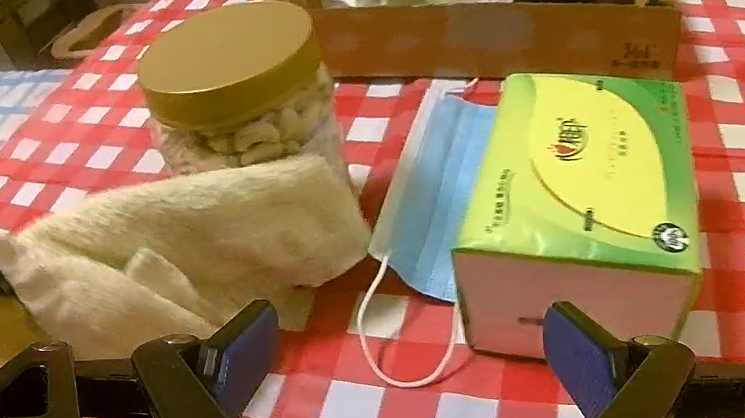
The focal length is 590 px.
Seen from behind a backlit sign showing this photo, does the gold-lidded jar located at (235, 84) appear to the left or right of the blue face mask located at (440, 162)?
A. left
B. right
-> B. right
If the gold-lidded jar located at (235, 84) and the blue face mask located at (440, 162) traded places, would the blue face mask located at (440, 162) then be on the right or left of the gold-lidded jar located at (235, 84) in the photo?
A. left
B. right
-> A. left
